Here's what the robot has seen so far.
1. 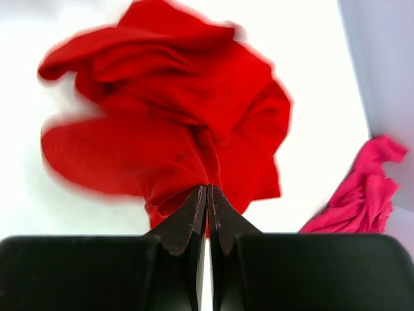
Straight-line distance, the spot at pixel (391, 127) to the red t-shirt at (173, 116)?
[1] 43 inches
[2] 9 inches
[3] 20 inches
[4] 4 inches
[3]
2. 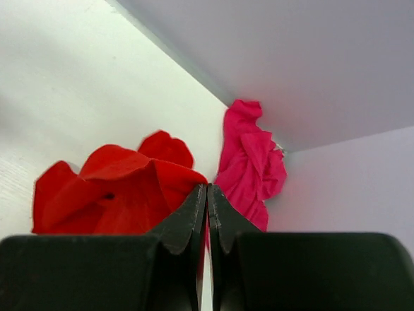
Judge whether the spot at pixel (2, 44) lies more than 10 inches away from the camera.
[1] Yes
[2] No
[1]
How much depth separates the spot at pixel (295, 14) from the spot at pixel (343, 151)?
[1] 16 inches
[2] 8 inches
[2]
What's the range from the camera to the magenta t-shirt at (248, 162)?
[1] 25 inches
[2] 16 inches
[1]
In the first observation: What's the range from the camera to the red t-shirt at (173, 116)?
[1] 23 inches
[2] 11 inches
[2]
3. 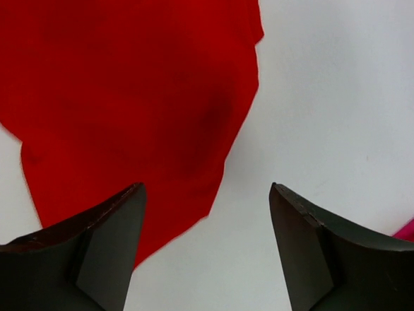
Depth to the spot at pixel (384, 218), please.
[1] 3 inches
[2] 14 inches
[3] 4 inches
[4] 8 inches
[2]
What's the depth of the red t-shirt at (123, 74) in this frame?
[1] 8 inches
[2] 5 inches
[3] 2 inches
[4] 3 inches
[1]
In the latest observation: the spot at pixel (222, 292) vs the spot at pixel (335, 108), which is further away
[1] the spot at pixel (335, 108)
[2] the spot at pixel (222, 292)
[2]
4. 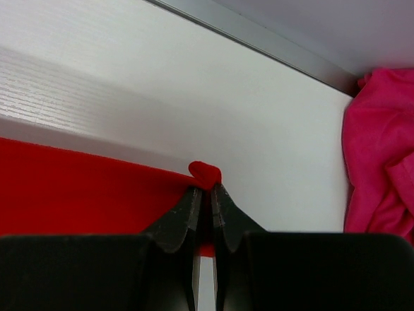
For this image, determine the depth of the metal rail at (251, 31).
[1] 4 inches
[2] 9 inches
[2]
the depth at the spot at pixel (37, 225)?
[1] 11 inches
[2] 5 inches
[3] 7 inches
[3]
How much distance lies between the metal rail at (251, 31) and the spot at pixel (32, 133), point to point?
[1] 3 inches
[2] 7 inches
[2]
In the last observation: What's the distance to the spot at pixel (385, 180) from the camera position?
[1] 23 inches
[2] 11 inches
[2]
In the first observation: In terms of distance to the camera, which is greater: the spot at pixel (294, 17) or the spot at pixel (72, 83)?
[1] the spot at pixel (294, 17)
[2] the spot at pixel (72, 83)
[1]
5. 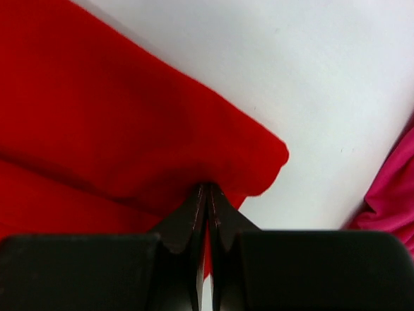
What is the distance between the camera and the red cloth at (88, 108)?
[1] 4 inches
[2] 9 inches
[1]
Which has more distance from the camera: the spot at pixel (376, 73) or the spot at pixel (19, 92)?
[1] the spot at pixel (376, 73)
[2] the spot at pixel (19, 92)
[1]
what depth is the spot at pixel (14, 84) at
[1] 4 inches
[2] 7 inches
[1]
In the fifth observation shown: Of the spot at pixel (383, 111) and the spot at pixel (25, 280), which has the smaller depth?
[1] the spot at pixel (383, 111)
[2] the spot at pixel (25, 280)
[2]
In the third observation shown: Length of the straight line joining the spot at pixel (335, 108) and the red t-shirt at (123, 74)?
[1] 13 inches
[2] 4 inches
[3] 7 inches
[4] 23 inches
[3]
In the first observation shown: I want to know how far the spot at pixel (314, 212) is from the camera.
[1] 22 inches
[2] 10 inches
[1]
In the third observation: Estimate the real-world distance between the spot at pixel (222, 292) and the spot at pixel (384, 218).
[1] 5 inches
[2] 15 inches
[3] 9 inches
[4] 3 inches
[3]
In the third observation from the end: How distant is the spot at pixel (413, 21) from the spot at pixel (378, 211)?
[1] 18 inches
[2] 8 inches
[2]
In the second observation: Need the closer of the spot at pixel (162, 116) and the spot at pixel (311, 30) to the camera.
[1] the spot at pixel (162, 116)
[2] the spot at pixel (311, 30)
[2]
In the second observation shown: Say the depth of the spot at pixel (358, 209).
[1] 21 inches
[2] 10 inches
[1]
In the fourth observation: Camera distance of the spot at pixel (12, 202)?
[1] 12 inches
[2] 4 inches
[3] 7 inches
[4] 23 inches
[3]
